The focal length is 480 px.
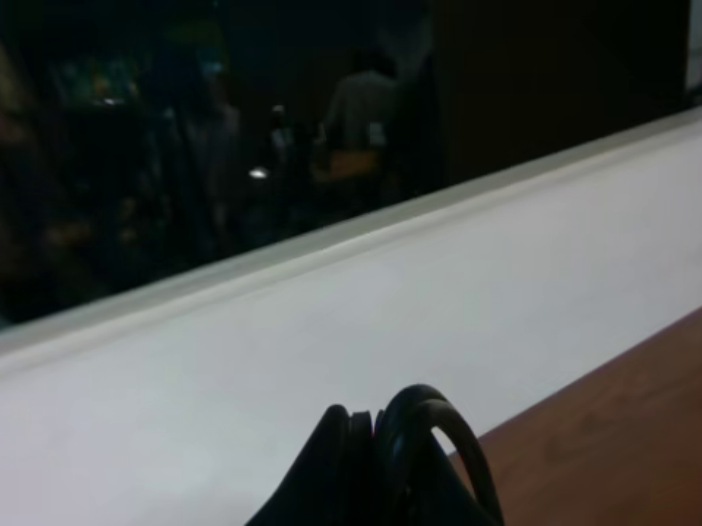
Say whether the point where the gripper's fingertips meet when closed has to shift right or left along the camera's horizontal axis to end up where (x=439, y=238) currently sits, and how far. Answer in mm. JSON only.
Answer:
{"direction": "right", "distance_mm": 106}

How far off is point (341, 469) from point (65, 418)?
19.05 inches

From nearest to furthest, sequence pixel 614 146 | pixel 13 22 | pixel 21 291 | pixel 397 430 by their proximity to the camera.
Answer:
pixel 397 430 → pixel 13 22 → pixel 21 291 → pixel 614 146

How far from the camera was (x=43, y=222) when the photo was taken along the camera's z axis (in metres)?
0.492

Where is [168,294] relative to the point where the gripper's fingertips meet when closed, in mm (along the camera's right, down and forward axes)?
(-184, -2, 386)

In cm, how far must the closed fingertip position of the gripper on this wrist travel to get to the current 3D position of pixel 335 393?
50.2

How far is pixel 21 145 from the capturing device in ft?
1.550

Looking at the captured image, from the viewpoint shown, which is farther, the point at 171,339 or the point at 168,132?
the point at 168,132

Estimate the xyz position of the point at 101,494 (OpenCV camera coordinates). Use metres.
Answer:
(-0.253, 0.236, 0.491)

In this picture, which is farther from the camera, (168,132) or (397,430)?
(168,132)

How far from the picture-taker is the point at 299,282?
52.1 centimetres

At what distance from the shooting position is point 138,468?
0.501 metres

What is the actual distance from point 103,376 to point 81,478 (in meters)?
0.111

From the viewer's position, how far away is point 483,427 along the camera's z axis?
717 mm

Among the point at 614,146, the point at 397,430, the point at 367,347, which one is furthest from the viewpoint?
the point at 614,146

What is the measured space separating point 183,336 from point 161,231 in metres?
0.135

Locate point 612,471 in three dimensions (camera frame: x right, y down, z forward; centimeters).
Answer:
(35.3, 28.2, 62.0)

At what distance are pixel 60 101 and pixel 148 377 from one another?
11.28 inches

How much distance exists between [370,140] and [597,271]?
0.418m

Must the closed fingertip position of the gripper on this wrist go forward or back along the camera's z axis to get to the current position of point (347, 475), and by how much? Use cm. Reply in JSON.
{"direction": "back", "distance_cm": 2.2}

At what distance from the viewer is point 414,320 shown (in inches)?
23.75

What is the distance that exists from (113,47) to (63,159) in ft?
0.407

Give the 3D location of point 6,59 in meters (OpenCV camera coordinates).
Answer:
(-0.320, -0.190, 0.454)

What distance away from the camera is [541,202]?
643 mm

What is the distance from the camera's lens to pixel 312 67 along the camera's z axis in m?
0.576

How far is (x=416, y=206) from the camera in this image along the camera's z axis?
593 mm

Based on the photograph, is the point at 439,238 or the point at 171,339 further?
the point at 439,238
